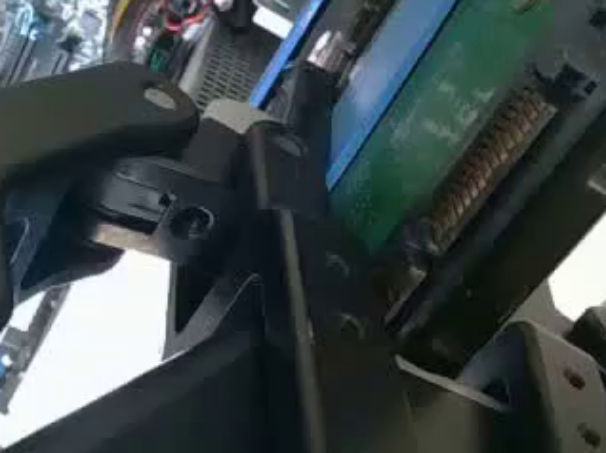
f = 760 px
Q: Which one is closer to the lens, the green circuit board at column 456, row 109 or pixel column 21, row 8, in this image?
A: The green circuit board at column 456, row 109 is closest.
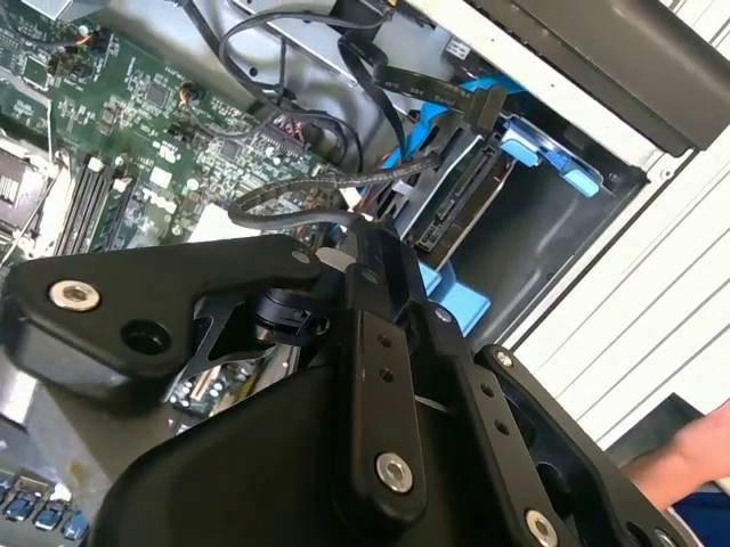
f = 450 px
Q: Which one is closer to the lens, pixel column 203, row 234 or the plug at column 485, row 108, in this image?
A: The plug at column 485, row 108 is closest.
